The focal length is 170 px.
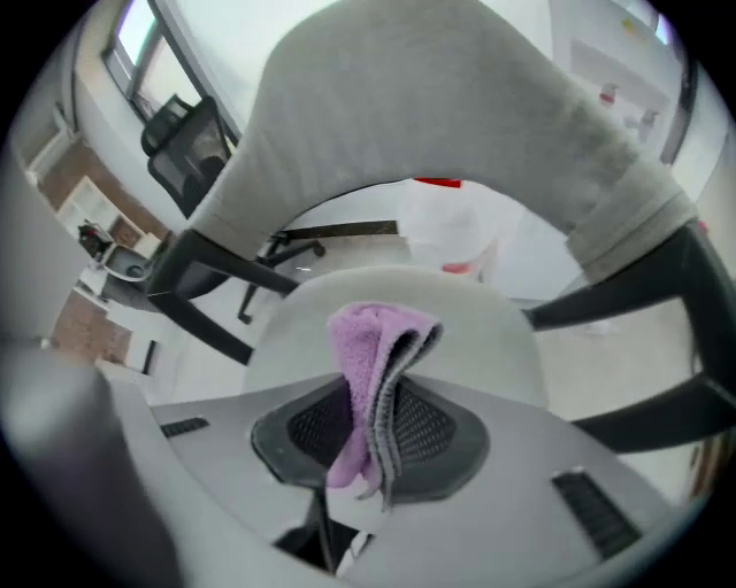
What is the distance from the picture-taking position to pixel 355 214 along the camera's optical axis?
905mm

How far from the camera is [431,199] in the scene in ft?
1.182

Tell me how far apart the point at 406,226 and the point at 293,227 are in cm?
90.0

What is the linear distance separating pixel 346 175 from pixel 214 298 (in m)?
1.620

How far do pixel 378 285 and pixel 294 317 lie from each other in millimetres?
146

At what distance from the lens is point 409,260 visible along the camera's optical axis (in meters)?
0.876

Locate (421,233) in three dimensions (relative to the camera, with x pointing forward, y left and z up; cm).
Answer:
(42.5, -12.6, 14.3)

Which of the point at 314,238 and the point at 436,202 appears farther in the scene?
the point at 314,238

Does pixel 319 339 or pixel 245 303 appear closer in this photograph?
pixel 319 339

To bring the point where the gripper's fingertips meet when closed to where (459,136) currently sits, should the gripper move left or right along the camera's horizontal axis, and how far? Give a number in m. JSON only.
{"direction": "right", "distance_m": 0.099}

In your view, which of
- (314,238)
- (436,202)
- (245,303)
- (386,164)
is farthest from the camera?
(314,238)

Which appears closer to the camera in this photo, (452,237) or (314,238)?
(452,237)

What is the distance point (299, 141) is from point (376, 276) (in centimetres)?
22.2

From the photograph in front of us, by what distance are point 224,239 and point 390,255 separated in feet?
2.566

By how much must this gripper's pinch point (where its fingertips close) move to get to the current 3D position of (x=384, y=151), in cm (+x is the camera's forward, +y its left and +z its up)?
(7.7, -2.3, 22.7)

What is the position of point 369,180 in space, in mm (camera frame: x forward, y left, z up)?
(233, 4, 161)

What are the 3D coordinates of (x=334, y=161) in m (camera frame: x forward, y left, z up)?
(0.206, 0.053, 0.177)

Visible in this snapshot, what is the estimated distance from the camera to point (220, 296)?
115.3 centimetres

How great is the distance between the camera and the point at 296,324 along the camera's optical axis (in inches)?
10.24

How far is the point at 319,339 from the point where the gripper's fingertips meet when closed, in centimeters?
14.8

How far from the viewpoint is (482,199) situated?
34.0cm

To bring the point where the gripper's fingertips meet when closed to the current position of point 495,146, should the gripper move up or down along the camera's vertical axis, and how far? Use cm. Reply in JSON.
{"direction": "up", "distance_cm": 19.9}

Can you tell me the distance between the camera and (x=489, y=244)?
1.411 ft

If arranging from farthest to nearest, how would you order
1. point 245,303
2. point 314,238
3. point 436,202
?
point 314,238, point 245,303, point 436,202

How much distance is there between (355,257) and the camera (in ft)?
3.197

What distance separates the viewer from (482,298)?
203 mm

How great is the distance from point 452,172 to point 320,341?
11.28 inches
